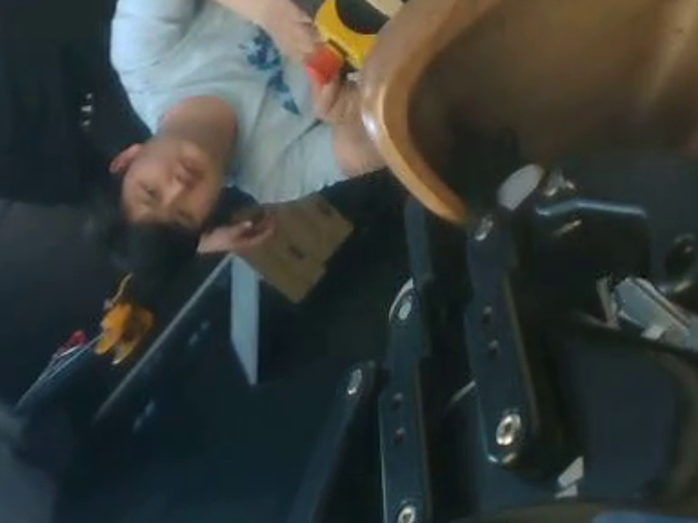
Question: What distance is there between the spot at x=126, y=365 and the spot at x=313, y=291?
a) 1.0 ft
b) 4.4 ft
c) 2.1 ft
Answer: b

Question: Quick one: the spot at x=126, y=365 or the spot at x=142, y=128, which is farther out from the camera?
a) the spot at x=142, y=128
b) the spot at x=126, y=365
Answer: b

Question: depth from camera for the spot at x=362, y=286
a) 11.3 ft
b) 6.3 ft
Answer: a

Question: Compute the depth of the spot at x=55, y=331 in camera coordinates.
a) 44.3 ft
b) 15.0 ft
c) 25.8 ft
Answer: b

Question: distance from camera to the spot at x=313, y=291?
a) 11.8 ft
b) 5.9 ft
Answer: a

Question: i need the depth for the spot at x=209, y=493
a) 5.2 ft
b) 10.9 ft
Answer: b

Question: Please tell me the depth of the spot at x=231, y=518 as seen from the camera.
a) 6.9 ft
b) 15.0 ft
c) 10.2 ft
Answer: c

